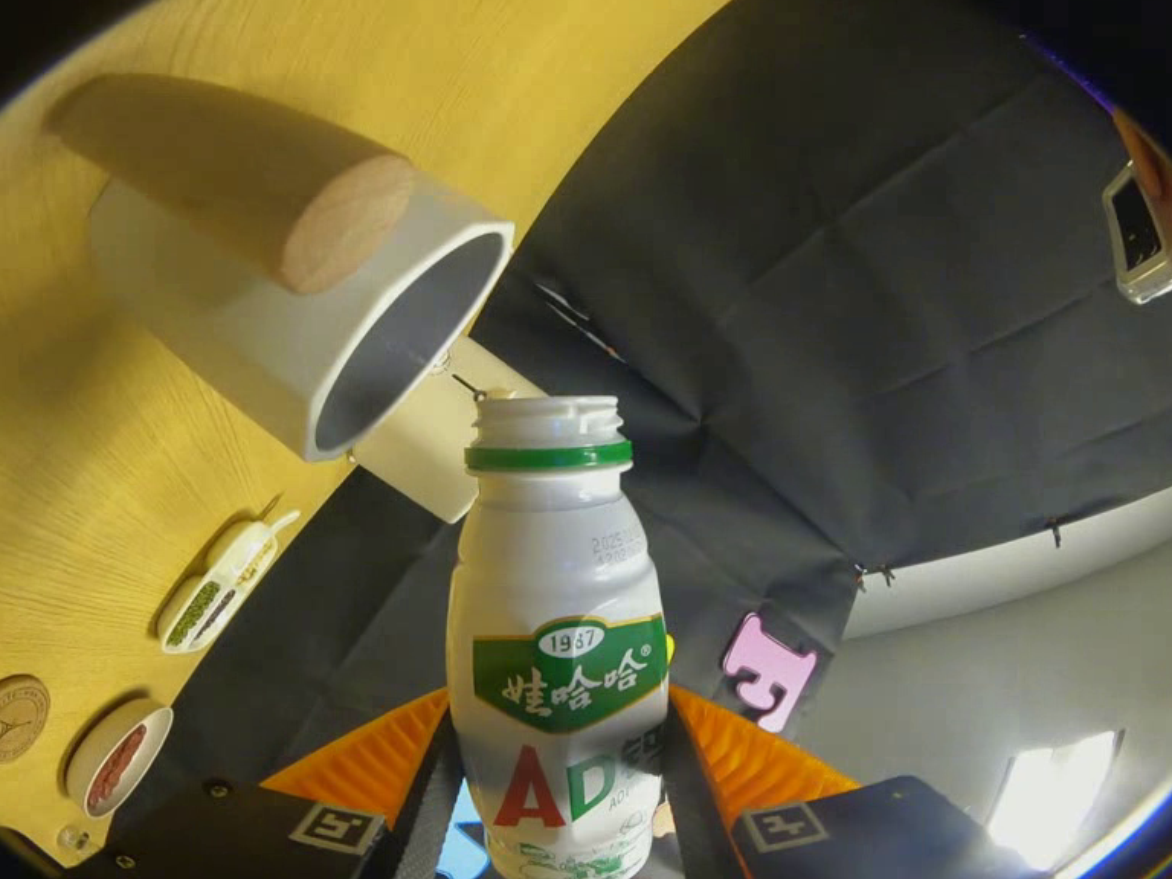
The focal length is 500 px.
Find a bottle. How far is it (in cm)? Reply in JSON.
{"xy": [559, 661], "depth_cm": 10.0}
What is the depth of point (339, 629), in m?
0.747
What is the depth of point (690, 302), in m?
0.992
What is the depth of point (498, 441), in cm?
10.4
